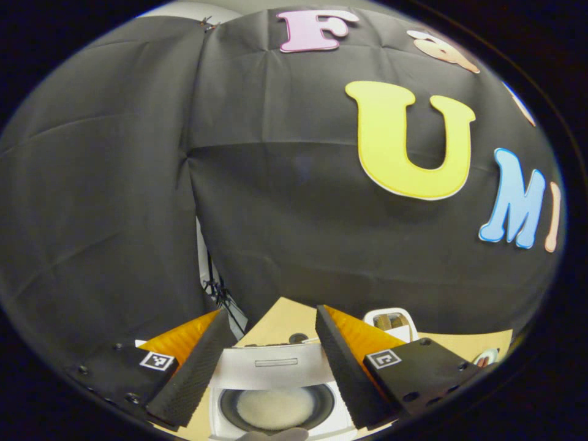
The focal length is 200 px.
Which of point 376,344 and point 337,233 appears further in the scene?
point 337,233

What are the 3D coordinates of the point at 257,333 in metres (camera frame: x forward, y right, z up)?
(0.538, -0.109, -0.424)

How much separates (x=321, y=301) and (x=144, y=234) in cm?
66.0

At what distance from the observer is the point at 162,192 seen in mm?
521

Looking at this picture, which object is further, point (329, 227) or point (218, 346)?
point (329, 227)

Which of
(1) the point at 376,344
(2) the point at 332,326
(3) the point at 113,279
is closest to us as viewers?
(1) the point at 376,344

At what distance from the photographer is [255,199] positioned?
1.904ft

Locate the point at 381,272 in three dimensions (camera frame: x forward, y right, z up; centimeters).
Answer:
(53.3, 27.0, -17.4)

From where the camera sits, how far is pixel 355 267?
1.830ft

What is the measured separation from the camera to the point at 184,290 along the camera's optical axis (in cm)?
65.6

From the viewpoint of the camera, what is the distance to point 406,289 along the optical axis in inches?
20.51

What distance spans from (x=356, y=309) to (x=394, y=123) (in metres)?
0.666

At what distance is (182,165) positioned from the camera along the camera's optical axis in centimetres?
57.0

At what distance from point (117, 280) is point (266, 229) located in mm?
547

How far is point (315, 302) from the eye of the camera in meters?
0.661

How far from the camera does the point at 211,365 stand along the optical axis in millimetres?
77

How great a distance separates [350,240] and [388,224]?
119 mm
